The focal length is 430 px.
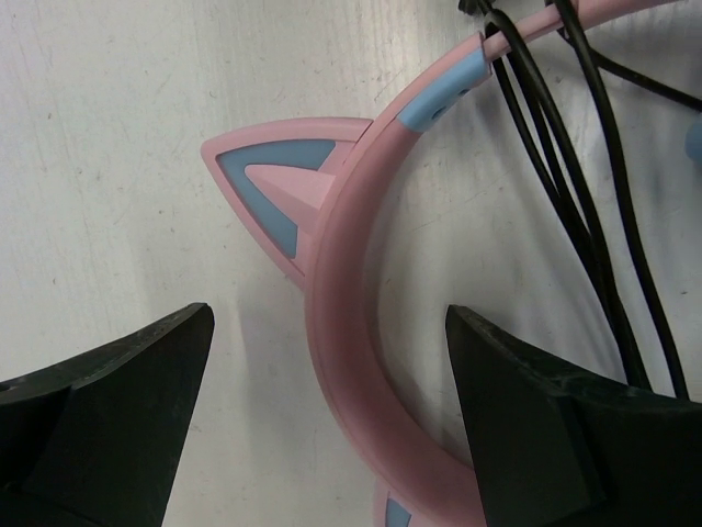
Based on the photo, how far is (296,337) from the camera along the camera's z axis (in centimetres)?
17.2

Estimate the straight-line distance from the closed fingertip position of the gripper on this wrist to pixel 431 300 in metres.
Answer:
0.038

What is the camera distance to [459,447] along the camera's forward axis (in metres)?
0.165

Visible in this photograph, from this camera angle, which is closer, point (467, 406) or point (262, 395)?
point (467, 406)

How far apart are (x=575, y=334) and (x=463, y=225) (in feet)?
0.173

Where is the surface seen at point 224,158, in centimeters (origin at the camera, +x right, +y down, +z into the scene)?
(-3.6, -3.3, 13.0)

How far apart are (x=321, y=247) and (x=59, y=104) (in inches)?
5.26

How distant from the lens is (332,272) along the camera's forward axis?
0.132m

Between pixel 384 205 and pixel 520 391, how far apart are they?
81 millimetres

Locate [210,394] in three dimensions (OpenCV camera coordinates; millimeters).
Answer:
(-59, 56, 190)

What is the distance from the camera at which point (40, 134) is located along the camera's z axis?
0.180 meters

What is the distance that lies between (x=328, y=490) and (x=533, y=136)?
0.161 metres

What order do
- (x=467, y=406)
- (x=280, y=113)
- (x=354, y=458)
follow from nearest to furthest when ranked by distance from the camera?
(x=467, y=406), (x=280, y=113), (x=354, y=458)

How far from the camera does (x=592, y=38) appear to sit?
123 millimetres

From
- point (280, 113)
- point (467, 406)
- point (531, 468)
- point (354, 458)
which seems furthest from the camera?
point (354, 458)

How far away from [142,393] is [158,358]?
0.036 feet

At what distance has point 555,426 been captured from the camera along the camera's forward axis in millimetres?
74

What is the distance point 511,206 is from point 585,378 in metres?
0.070

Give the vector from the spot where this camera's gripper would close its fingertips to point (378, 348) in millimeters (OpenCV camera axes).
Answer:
(19, 14, 15)

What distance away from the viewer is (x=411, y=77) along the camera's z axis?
138 millimetres

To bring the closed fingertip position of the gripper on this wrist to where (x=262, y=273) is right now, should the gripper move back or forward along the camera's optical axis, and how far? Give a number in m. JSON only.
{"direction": "forward", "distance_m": 0.019}

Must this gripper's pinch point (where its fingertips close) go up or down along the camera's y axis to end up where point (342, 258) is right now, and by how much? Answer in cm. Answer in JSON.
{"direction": "up", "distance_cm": 2.0}

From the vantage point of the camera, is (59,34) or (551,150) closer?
(551,150)

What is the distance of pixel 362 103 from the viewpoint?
0.473 feet

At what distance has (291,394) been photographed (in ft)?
0.587

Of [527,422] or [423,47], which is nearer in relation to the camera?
[527,422]

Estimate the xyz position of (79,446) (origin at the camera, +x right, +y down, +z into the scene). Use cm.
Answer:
(-4.9, 3.3, 7.9)
